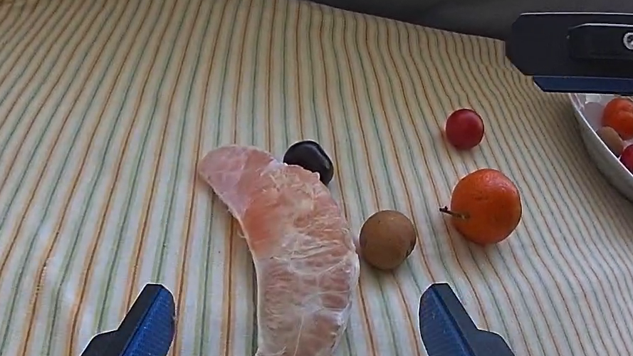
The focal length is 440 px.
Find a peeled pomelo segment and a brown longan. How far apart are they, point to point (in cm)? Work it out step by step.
Peeled pomelo segment: pixel (298, 266), depth ≈ 15.2 cm
Brown longan: pixel (387, 239), depth ≈ 17.7 cm
Difference across the image ≈ 3.7 cm
Depth difference = 17.7 − 15.2 = 2.5 cm
Distance = √(difference across the image² + depth difference²) = √(3.7² + 2.5²) = 4.5 cm
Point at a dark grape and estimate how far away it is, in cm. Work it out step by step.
Position in the image: (310, 159)
Opposite edges: (289, 146), (334, 171)
Size in the image = √((334 − 289)² + (171 − 146)²) = 51 px
Actual size ≈ 2.4 cm
Distance from the camera = focal length × actual size ÷ size in the image = 440 × 2.4 ÷ 51 = 20.7 cm
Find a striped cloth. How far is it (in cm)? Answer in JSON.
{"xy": [92, 145], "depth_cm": 19.3}
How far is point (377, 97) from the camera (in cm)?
27.7
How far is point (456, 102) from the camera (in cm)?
29.8
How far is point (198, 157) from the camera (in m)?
0.20
